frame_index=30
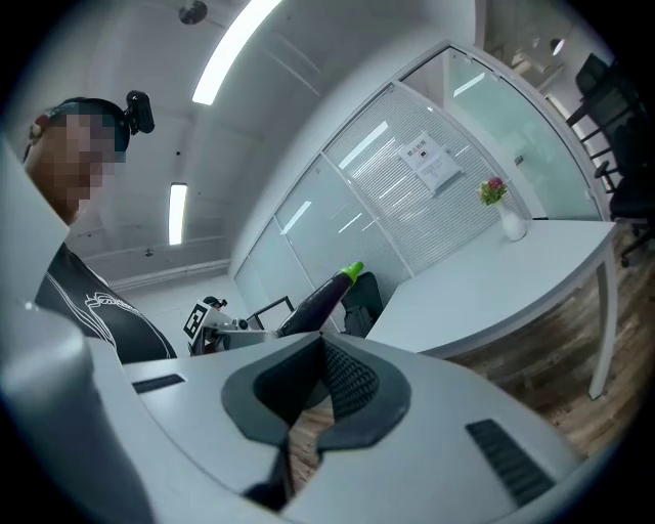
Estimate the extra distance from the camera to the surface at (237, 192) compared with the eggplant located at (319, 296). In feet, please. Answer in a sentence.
In this image, the surface at (237, 192) is behind the eggplant located at (319, 296) by roughly 8.7 ft.
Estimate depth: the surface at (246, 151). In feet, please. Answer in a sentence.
The distance between the lens and the surface at (246, 151) is 7.5 ft.
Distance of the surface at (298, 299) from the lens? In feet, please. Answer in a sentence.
In this image, the depth of the surface at (298, 299) is roughly 7.4 ft.
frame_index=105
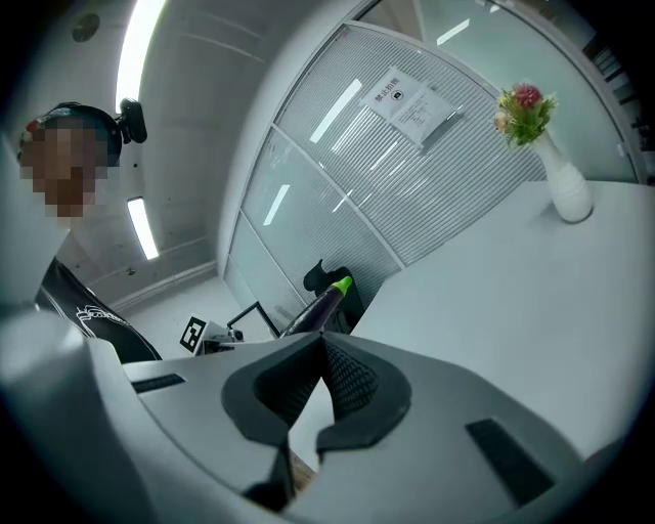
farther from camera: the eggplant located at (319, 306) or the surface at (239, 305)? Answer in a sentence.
Between the eggplant located at (319, 306) and the surface at (239, 305), the greater distance from the camera belongs to the surface at (239, 305).
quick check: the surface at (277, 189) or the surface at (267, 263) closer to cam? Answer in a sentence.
Between the surface at (277, 189) and the surface at (267, 263), the lens is nearest to the surface at (277, 189).
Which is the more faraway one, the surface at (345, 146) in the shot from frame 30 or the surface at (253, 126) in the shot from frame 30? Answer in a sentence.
Between the surface at (253, 126) in the shot from frame 30 and the surface at (345, 146) in the shot from frame 30, the one that lies farther from the camera is the surface at (253, 126) in the shot from frame 30.
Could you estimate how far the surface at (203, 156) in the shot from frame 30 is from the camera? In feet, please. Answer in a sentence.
The surface at (203, 156) in the shot from frame 30 is at a depth of 6.2 ft.
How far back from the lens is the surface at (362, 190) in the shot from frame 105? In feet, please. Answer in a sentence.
Along the camera's viewing axis, the surface at (362, 190) in the shot from frame 105 is 3.2 ft out.
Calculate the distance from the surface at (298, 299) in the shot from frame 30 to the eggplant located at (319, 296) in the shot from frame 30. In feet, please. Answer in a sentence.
Going straight from the surface at (298, 299) in the shot from frame 30 to the eggplant located at (319, 296) in the shot from frame 30 covers 7.2 ft.
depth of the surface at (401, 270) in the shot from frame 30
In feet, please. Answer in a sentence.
The picture puts the surface at (401, 270) in the shot from frame 30 at a depth of 4.5 ft.
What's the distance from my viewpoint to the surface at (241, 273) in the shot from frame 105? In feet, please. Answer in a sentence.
From where the picture was taken, the surface at (241, 273) in the shot from frame 105 is about 8.3 ft away.
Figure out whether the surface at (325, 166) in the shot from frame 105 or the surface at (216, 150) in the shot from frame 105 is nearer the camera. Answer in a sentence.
Of the surface at (216, 150) in the shot from frame 105 and the surface at (325, 166) in the shot from frame 105, the one in front from the camera's view is the surface at (325, 166) in the shot from frame 105.
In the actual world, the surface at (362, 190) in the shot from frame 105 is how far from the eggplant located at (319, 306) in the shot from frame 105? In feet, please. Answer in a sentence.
A string stretched from the surface at (362, 190) in the shot from frame 105 to the eggplant located at (319, 306) in the shot from frame 105 would measure 3.1 ft.
